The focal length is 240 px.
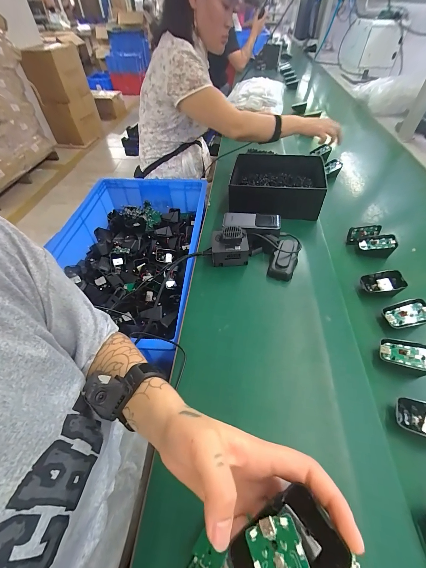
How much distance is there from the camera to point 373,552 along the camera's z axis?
277 millimetres

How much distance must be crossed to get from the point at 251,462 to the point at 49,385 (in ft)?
0.591

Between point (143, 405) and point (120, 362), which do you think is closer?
point (143, 405)

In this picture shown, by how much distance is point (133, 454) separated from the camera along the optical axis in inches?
14.16

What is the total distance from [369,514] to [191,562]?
0.226m

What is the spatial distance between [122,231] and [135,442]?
2.102 feet

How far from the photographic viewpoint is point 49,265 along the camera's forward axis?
225mm

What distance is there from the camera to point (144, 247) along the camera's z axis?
0.767 m

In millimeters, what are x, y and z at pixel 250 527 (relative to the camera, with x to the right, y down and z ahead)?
(24, 160, 155)

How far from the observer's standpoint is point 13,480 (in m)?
0.173

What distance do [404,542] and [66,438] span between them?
389mm

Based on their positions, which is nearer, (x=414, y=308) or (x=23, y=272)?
(x=23, y=272)

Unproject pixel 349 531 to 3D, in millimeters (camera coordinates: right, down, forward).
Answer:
(80, 145, 138)

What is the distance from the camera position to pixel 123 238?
79.9 centimetres

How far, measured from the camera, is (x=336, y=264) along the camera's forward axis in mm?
528

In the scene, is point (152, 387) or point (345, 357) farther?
point (345, 357)

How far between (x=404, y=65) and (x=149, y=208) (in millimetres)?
1854

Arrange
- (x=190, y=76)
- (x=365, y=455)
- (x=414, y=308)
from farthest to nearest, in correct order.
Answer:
(x=190, y=76)
(x=414, y=308)
(x=365, y=455)

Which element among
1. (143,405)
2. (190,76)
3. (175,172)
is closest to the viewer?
(143,405)

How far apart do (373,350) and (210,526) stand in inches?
14.51

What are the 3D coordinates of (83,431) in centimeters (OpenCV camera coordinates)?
(-12.4, 14.3, 22.8)

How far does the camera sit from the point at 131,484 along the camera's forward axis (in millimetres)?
334

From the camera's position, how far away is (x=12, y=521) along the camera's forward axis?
6.67 inches
